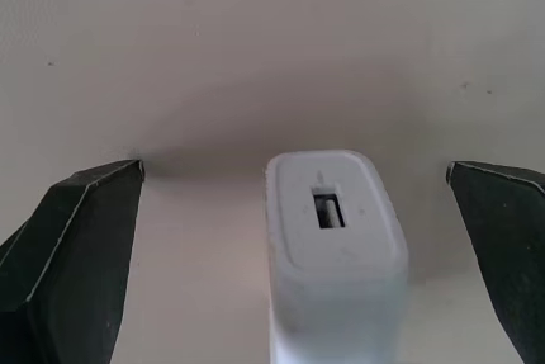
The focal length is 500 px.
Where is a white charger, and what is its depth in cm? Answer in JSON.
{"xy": [333, 259], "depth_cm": 7.7}
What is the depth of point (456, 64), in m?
0.101
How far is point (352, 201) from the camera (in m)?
0.086
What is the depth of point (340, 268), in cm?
7.6
